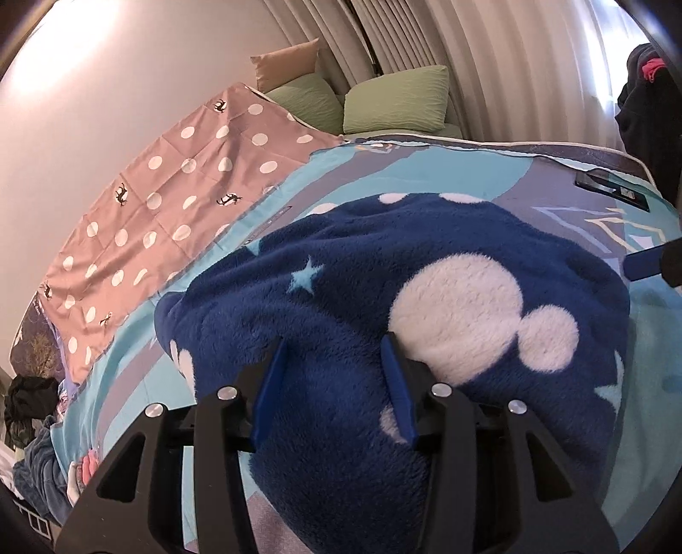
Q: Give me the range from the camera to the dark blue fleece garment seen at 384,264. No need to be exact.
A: 13 cm
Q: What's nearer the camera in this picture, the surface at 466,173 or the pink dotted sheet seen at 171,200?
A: The surface at 466,173
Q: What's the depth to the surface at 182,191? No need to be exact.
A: 85 cm
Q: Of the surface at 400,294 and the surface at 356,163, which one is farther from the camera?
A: The surface at 356,163
